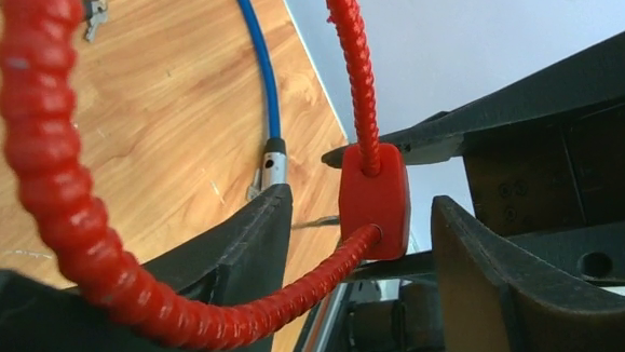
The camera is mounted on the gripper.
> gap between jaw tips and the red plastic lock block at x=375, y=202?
The gap from the gripper tips to the red plastic lock block at x=375, y=202 is around 16 millimeters.
